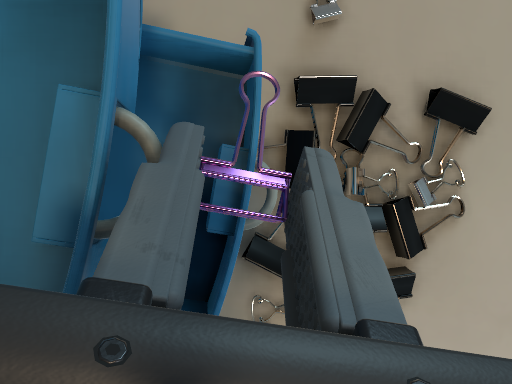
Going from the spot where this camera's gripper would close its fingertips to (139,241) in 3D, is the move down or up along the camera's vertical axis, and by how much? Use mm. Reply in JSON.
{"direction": "down", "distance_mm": 17}

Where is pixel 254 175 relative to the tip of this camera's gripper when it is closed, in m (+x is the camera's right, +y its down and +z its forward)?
(0.003, 0.001, 0.003)

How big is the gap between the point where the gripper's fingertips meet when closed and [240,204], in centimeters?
8.0

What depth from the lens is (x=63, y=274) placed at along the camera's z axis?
0.162m

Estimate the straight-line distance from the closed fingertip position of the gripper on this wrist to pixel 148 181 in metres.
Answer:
0.050

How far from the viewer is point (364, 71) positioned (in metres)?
0.330

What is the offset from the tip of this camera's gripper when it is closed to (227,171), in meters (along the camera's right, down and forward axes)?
(-0.007, 0.000, 0.001)

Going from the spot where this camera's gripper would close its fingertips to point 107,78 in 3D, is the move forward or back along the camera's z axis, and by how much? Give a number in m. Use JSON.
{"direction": "back", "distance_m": 0.032}

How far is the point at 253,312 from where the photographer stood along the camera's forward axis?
1.066ft

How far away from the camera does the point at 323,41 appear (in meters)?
0.326

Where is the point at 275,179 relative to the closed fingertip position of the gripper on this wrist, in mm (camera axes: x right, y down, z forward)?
(10, 3, 4)

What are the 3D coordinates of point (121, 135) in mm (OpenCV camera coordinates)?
(-76, -32, 256)

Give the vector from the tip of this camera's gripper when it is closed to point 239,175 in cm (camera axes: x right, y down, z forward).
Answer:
(-0.2, 0.1, 0.2)

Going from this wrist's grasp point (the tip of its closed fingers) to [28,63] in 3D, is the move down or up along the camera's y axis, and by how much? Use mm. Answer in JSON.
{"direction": "up", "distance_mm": 38}

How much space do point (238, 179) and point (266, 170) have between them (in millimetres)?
10

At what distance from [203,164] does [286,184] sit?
0.097 ft

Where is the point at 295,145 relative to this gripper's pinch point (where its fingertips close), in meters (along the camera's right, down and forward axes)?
(0.031, -0.026, 0.161)

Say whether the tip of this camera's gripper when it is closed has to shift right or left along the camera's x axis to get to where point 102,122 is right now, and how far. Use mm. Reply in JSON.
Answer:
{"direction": "left", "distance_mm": 38}

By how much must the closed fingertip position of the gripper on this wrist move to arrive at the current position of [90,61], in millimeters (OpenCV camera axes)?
(-56, -40, 7)
